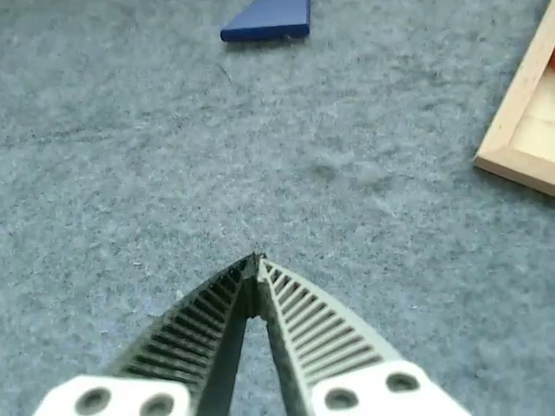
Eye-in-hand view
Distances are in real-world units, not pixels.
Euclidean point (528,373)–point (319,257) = 3.4 in
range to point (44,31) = 9.8 in
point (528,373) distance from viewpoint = 5.6 in
